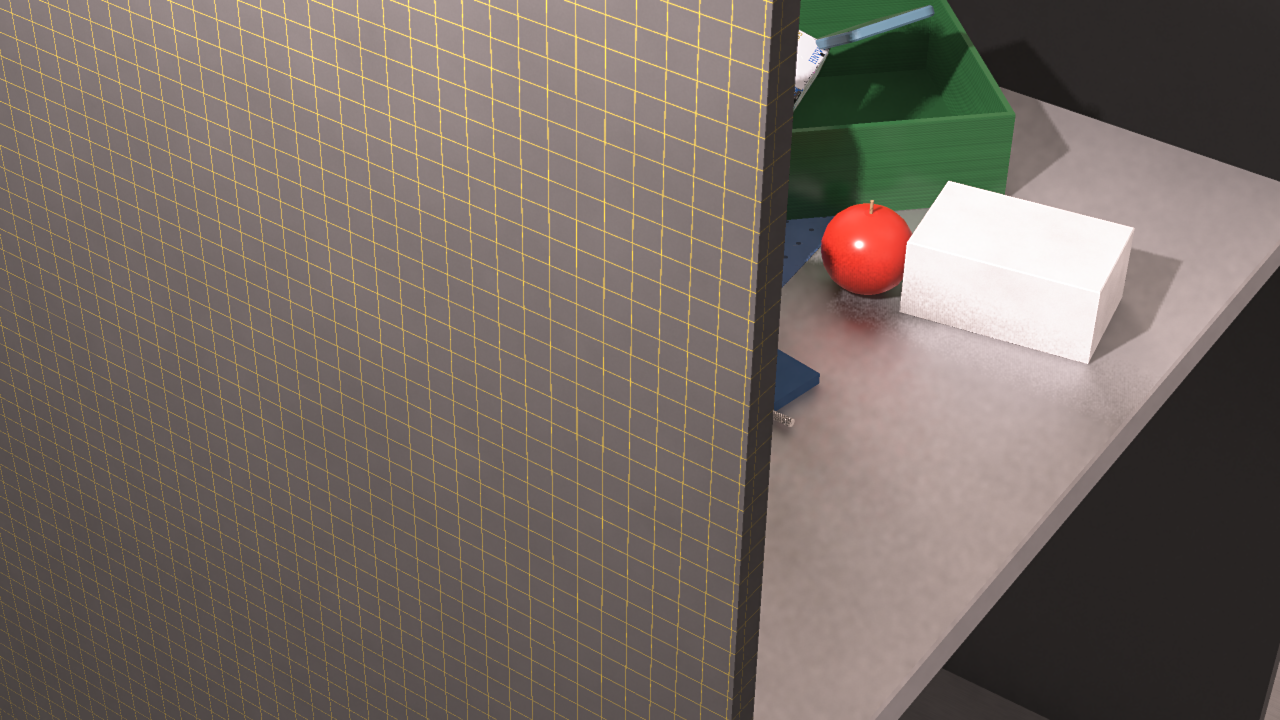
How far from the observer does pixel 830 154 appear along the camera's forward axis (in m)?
1.592

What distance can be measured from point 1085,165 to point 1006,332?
0.808 ft

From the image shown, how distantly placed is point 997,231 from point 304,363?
23.62 inches

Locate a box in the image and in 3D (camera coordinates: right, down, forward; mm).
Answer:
(1016, 271), at (251, -59, 1469)

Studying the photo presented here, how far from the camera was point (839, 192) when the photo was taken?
1.613 m

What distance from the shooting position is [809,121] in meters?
1.726

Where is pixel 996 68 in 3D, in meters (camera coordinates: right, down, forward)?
(0.328, -0.268, 2.027)

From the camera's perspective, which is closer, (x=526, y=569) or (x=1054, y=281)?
(x=526, y=569)

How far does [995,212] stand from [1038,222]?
0.100ft

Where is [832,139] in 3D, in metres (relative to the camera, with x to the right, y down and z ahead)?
(0.138, -0.159, 1.584)

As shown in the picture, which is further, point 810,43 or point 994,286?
point 810,43

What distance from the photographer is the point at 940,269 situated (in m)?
1.495

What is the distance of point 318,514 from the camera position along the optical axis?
44.65 inches

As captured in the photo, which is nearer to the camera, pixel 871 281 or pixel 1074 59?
pixel 871 281

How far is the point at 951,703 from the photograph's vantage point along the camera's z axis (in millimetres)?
2430

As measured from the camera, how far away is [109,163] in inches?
42.82

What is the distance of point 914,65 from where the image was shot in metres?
1.791

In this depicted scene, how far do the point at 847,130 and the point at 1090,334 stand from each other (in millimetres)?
239
